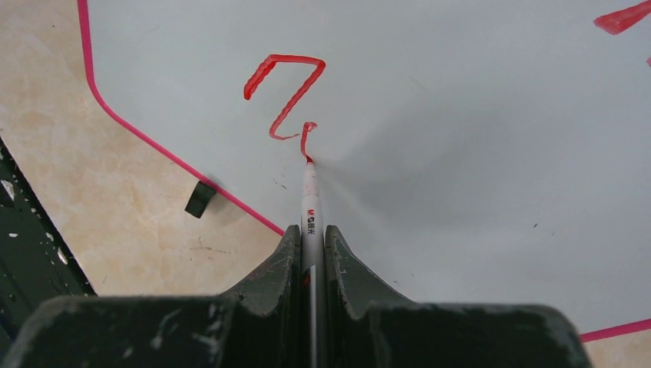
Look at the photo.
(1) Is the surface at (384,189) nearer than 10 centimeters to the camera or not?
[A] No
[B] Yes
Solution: [A]
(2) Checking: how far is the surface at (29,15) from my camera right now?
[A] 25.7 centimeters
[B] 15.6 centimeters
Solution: [A]
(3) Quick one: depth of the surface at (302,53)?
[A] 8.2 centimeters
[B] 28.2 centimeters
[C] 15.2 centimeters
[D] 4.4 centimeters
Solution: [C]
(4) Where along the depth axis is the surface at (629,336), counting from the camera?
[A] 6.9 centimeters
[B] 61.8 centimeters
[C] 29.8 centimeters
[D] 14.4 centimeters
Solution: [C]
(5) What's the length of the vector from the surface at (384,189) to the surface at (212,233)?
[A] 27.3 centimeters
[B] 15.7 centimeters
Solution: [B]
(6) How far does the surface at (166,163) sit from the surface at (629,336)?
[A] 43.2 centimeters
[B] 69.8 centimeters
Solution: [A]
